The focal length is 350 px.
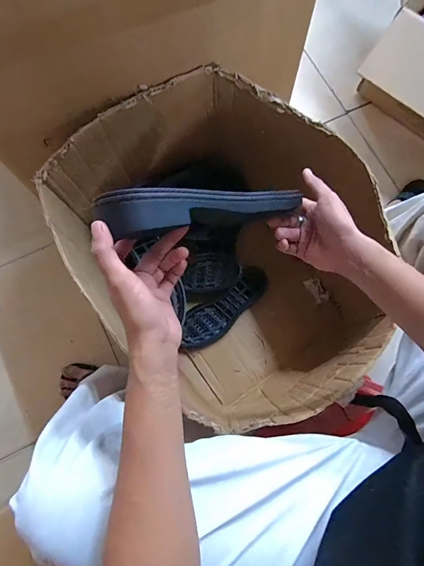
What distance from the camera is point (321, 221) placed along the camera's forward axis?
396 mm

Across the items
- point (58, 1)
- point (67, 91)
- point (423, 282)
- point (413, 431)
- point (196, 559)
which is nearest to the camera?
point (196, 559)

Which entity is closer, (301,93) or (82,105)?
(82,105)

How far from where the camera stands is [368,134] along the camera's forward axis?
0.91m

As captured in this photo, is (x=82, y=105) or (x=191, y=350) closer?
(x=82, y=105)

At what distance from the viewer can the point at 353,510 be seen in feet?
1.11

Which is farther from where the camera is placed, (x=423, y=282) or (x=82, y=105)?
(x=82, y=105)

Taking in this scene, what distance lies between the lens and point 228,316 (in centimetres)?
78.4

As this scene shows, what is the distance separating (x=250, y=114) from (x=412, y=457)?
1.773 ft

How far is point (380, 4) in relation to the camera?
2.975ft

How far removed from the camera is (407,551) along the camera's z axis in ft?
0.83

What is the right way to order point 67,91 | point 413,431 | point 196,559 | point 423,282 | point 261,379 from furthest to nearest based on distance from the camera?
point 261,379 > point 67,91 > point 413,431 > point 423,282 > point 196,559

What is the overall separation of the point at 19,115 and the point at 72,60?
117mm

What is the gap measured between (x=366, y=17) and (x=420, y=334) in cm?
97.2

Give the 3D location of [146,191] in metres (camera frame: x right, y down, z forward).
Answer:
(-0.058, -0.081, 0.312)

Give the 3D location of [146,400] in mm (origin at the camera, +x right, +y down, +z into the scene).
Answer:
(-53, 96, 286)

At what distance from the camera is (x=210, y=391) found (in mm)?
767

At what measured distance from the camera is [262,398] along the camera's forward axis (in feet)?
2.38

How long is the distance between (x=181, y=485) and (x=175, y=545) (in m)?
0.04

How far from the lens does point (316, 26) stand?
3.318ft

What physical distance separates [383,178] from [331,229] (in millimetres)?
650

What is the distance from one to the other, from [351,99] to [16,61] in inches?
31.55

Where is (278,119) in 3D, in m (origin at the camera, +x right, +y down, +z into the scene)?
(0.109, -0.267, 0.577)
